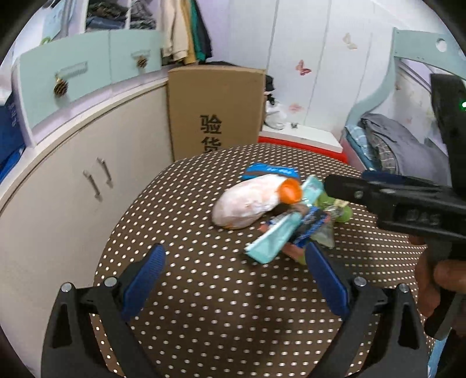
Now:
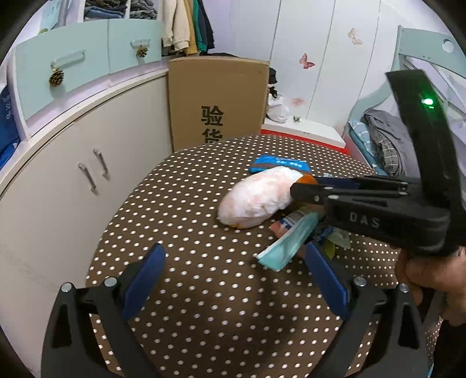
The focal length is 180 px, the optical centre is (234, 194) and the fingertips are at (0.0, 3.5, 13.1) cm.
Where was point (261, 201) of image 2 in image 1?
[247, 202]
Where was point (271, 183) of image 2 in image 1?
[253, 188]
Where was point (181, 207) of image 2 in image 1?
[181, 211]
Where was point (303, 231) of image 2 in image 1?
[286, 230]
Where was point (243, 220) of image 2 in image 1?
[233, 220]
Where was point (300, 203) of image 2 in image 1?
[287, 206]
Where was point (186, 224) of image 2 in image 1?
[185, 226]
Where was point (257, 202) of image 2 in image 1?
[243, 203]
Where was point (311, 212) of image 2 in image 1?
[294, 213]
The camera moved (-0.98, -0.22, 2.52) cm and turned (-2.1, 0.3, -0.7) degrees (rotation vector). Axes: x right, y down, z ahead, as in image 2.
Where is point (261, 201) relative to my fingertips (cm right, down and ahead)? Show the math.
Match in image 1: (247, 202)
Lens distortion: too large to triangulate
Estimated depth ≈ 16.1 cm
Right of the camera = (x − centre x) × depth ÷ focal length = (261 − 234) × 16.1 ÷ 180 = 2.4 cm
Down from the camera = (y − centre y) × depth ÷ focal length = (201 − 194) × 16.1 ÷ 180 = 0.6 cm
Offset = (right, down, depth) − fingertips = (2.4, 0.6, 16.1) − (0.0, 3.5, 13.1) = (2.4, -2.9, 3.0) cm
Between the fingers? no
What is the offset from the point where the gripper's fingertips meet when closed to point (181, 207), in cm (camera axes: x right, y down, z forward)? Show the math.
Match in image 1: (181, 211)
Lens distortion: small
Without the rotation = (181, 211) rotated by (2.1, -0.3, 0.7) degrees = (180, 204)
Disparity in y = 204 − 207 = -3 px, too small to triangulate
Estimated depth ≈ 20.5 cm
Right of the camera ≈ -6.2 cm
Down from the camera ≈ 1.6 cm
Offset = (right, down, depth) − fingertips = (-6.2, 1.6, 20.5) − (0.0, 3.5, 13.1) = (-6.2, -1.9, 7.4) cm
Between the fingers? no
